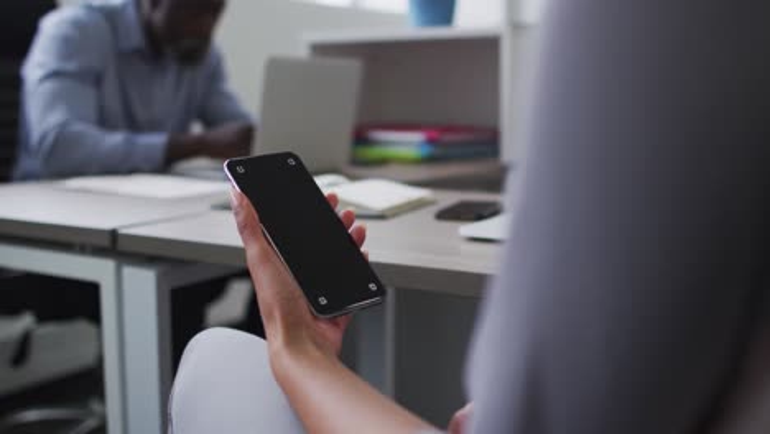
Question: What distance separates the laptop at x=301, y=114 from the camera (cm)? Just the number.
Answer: 194

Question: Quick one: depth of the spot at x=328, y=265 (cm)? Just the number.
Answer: 123

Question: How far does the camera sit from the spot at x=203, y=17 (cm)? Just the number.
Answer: 232

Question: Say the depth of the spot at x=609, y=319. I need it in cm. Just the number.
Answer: 91

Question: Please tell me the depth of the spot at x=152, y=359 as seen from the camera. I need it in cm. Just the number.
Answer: 149

